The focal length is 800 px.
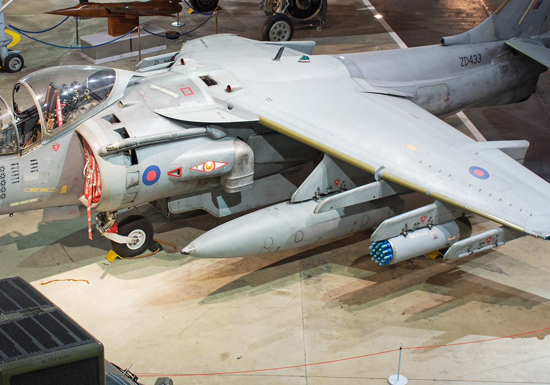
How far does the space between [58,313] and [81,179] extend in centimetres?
492

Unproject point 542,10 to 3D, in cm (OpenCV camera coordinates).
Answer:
(460, -314, 1406)

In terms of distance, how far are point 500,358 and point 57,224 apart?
657 cm

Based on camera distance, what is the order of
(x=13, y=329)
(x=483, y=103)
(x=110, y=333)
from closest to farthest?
(x=13, y=329) → (x=110, y=333) → (x=483, y=103)

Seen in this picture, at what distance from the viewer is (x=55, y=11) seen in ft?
57.7

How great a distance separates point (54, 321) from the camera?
18.7 ft

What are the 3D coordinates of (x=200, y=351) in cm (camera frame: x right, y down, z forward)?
(-90, 193, 970)

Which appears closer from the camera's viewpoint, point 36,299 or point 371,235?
point 36,299

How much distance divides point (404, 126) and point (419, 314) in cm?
257

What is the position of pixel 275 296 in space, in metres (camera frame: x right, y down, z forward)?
(0.00, 1.39, 10.74)

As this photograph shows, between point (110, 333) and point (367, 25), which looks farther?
point (367, 25)

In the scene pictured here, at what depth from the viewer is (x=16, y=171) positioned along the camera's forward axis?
1005 centimetres

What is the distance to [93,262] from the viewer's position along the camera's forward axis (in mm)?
11243

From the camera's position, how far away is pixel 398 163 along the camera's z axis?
10.4 meters

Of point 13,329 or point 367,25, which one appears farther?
point 367,25

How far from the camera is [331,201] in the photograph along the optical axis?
10.3m

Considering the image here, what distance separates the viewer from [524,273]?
11455 millimetres

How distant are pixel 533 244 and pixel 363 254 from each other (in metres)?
2.57

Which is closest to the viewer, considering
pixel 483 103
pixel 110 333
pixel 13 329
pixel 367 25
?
pixel 13 329

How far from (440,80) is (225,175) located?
14.1ft

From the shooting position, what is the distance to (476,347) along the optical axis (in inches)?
395

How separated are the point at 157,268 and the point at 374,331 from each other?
315 cm

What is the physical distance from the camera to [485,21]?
45.4 feet
